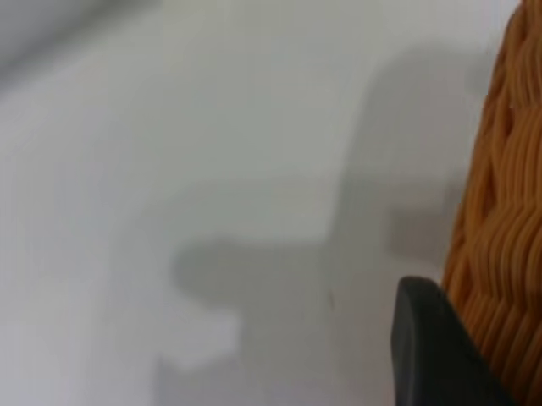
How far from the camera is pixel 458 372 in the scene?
0.091m

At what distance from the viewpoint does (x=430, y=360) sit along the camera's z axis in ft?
0.312

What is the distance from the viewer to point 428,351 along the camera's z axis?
3.85 inches

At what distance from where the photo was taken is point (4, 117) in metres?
0.289

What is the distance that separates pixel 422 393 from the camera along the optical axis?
85 mm

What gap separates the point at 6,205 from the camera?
0.280m
